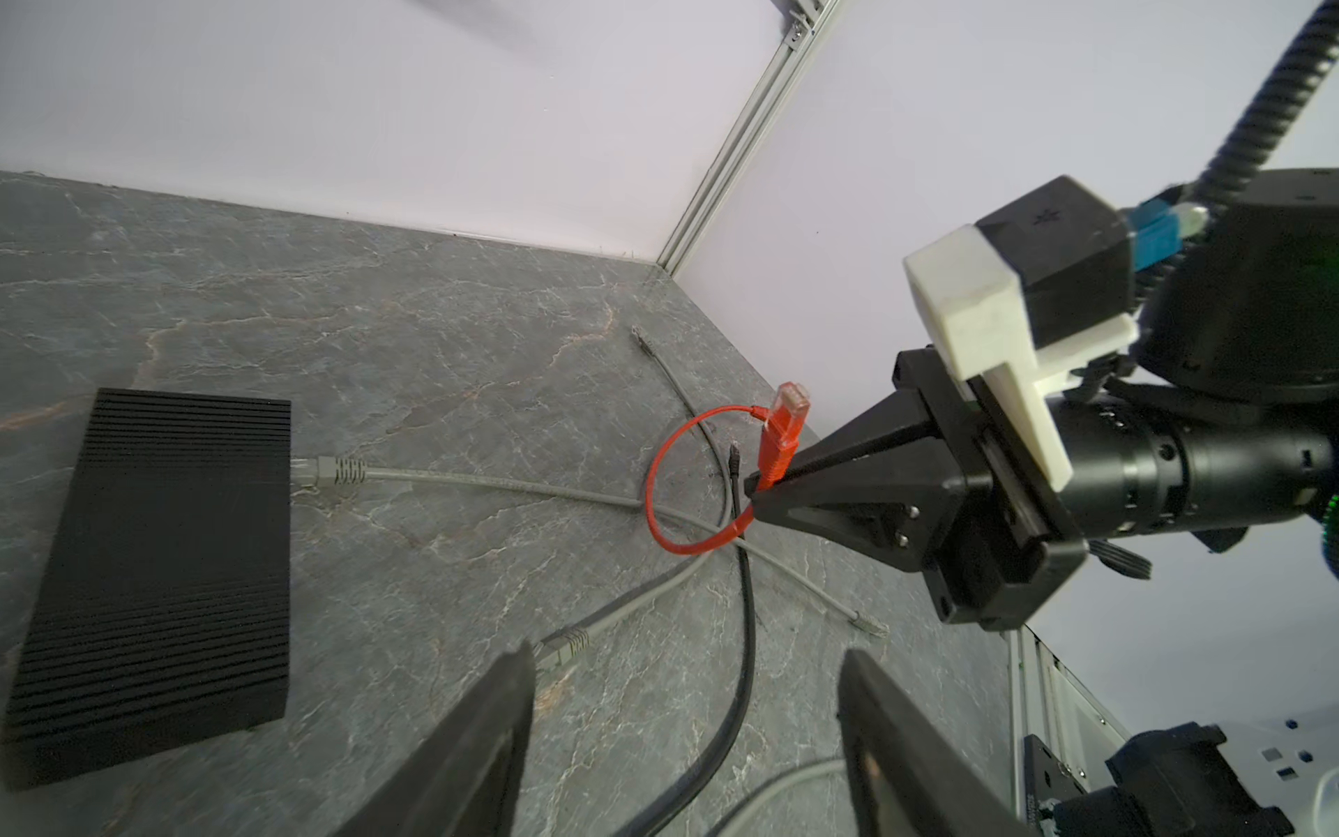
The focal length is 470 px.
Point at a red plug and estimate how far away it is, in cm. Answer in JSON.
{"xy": [788, 411], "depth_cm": 17.8}
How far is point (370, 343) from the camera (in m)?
0.338
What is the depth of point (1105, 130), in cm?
53.9
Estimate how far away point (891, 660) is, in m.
0.433
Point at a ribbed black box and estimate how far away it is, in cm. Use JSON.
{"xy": [155, 649], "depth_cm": 16.3}
